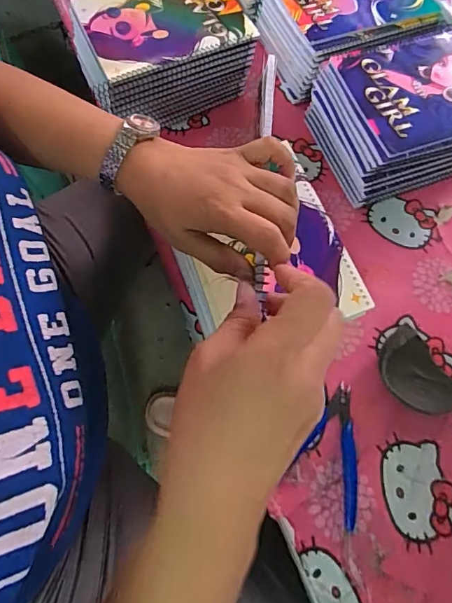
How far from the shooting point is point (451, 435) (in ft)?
1.844

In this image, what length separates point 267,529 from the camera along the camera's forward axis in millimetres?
567

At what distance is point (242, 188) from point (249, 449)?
0.155m

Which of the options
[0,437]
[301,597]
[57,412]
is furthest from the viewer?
[301,597]

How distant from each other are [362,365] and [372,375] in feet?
0.044

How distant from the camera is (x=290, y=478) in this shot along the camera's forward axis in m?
0.531

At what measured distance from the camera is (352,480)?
0.543 metres

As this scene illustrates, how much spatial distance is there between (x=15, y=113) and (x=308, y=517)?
468 millimetres

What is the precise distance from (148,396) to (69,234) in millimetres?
683

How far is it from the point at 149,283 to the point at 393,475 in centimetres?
87.0

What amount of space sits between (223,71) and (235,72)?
0.022 metres

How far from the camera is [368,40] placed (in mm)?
520

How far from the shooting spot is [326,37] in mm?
515

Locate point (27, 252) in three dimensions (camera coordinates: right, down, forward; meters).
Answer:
(-0.138, -0.037, 0.301)

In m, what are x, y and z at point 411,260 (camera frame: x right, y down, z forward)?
(0.229, -0.064, 0.596)

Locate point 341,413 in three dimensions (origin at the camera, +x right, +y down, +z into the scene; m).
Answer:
(0.117, 0.100, 0.548)

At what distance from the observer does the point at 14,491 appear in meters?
0.252

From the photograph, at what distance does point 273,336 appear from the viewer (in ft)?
0.848

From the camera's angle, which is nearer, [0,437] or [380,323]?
[0,437]

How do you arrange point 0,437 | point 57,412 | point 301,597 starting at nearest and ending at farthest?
point 0,437, point 57,412, point 301,597

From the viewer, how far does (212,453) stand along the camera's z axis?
0.843 feet
